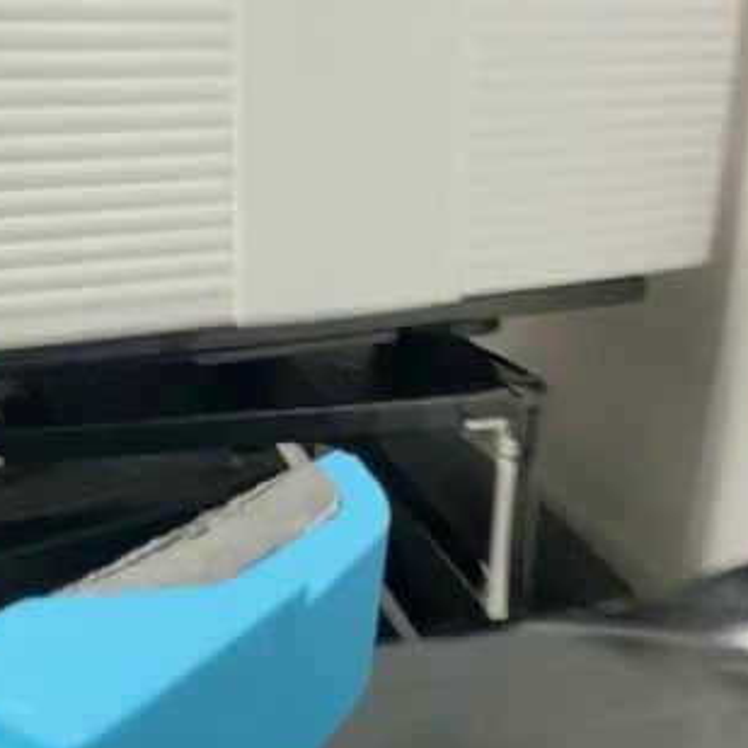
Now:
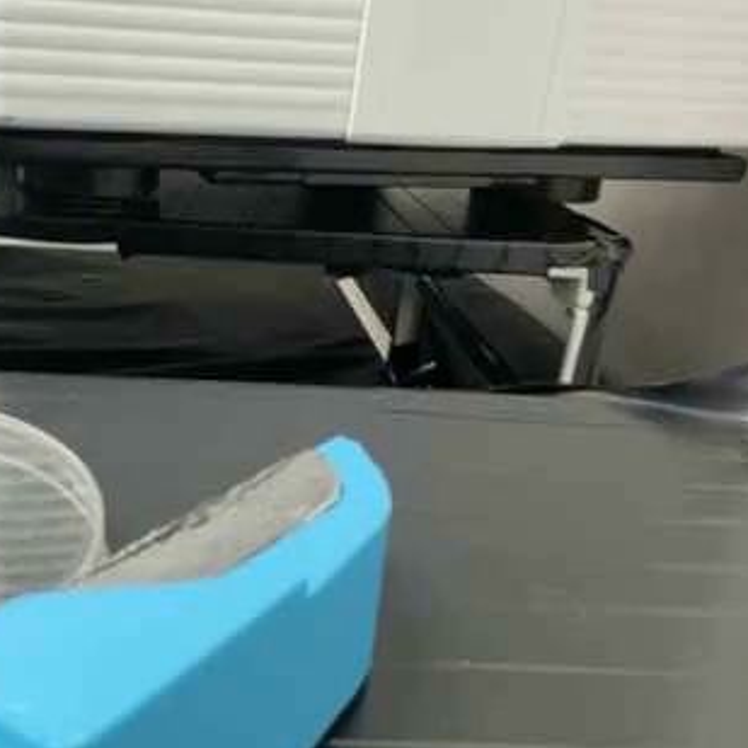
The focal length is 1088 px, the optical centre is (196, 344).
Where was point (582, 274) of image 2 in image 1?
[499, 424]
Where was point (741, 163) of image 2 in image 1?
[639, 281]
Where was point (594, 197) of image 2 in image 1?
[495, 328]
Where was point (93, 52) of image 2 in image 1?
out of view
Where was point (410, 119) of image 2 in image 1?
[299, 296]
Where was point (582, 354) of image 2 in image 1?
[513, 515]
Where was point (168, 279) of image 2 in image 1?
hidden
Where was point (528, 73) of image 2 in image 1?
[415, 234]
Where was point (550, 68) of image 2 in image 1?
[437, 226]
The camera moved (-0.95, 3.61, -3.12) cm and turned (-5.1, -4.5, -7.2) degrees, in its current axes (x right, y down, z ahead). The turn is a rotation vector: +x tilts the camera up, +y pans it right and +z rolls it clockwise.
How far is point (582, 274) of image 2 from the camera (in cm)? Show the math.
In image 1: (499, 424)
Lens distortion: small
Without the rotation = (499, 424) rotated by (5.1, 4.5, 7.2) degrees = (585, 372)
Disparity in y = 372 - 274 = 98 px
Pixels from centre = 372 - 344 = 28 px
Depth = (focal length × move down - pixels from centre × move ahead) / disparity = (1088 × 3.61 - 28 × (-3.12)) / 98 = (3927.68 - (-87.36)) / 98 = 4015.04 / 98 = 41.0 cm
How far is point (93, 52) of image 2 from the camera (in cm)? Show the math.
In image 1: out of view, so can't triangulate
Depth by eye ≈ 33.9 cm
